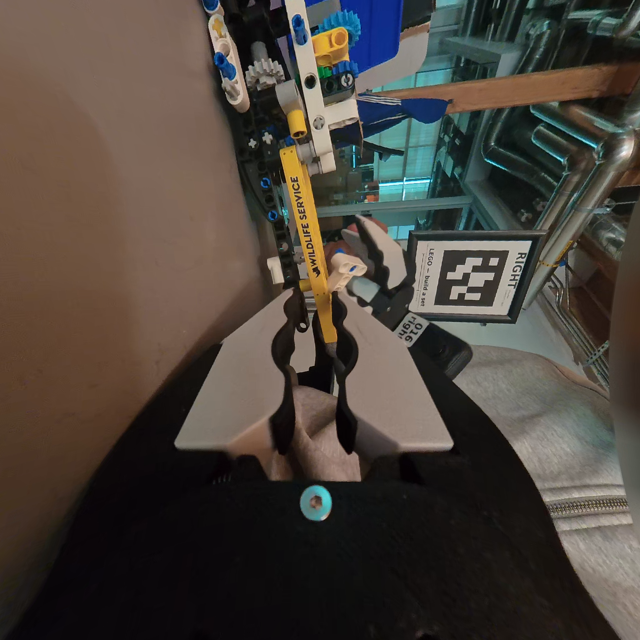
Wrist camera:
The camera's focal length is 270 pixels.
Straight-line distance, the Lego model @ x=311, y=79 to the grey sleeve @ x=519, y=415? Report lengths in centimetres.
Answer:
32.3 centimetres
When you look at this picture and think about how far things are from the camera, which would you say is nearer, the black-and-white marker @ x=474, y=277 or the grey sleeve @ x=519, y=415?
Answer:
the grey sleeve
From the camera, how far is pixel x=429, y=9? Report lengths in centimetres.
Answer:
25.4 centimetres
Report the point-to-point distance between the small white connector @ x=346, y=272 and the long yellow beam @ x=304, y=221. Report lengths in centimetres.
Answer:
3.6 centimetres
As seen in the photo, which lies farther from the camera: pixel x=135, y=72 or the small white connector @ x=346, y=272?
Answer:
the small white connector @ x=346, y=272
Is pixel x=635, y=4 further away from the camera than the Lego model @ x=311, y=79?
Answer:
yep
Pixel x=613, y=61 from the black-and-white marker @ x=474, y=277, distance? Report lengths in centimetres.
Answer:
280.6 centimetres
